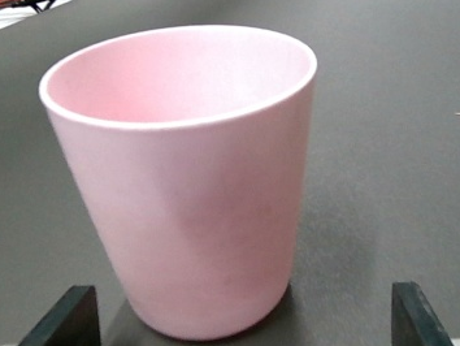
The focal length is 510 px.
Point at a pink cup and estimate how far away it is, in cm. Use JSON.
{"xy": [213, 190], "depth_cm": 12.1}
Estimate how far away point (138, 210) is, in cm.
12.4
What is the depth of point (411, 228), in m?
0.203
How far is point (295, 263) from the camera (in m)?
0.188
